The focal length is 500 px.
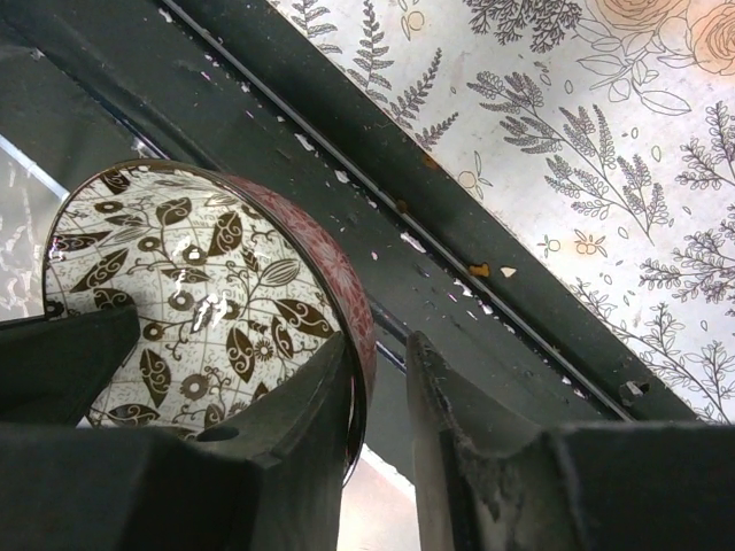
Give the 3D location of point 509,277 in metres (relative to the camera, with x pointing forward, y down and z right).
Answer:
(0.248, 0.001, 0.071)

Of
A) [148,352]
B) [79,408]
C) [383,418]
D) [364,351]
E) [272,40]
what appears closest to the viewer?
[364,351]

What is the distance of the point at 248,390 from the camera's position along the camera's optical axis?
190mm

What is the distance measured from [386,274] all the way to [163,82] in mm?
150

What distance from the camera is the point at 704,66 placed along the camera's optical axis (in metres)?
0.194

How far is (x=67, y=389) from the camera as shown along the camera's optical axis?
0.542 ft

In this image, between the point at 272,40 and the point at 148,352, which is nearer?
the point at 148,352

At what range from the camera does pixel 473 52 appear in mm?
214

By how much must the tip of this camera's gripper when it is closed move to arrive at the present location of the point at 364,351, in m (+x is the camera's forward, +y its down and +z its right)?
(-0.014, 0.001, -0.004)

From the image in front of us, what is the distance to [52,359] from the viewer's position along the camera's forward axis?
16.0cm

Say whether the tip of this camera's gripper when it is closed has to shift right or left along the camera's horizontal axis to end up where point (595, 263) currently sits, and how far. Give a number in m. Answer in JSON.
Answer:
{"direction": "right", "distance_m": 0.105}

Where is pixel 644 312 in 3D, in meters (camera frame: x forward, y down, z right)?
(0.234, 0.018, 0.134)

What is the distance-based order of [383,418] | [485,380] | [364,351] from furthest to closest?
[383,418]
[485,380]
[364,351]

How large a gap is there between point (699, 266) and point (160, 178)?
226 millimetres

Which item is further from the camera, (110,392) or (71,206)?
(110,392)

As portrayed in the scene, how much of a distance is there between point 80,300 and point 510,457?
170 mm

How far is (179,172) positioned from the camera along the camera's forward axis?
0.141 m

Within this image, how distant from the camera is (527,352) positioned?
0.841 feet

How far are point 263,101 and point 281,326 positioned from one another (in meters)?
0.122

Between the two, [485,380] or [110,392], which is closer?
[110,392]

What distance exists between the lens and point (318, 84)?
0.239 metres

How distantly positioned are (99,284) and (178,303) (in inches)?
1.11

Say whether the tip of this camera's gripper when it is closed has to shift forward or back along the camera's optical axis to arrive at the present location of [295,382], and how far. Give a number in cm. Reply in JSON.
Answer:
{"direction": "back", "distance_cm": 4.7}

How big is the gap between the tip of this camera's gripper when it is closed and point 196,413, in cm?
8.4

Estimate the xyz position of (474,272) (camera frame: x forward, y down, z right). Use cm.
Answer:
(25.2, -0.1, 5.5)

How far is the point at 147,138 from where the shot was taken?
0.875 feet

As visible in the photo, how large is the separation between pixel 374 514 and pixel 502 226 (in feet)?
0.683
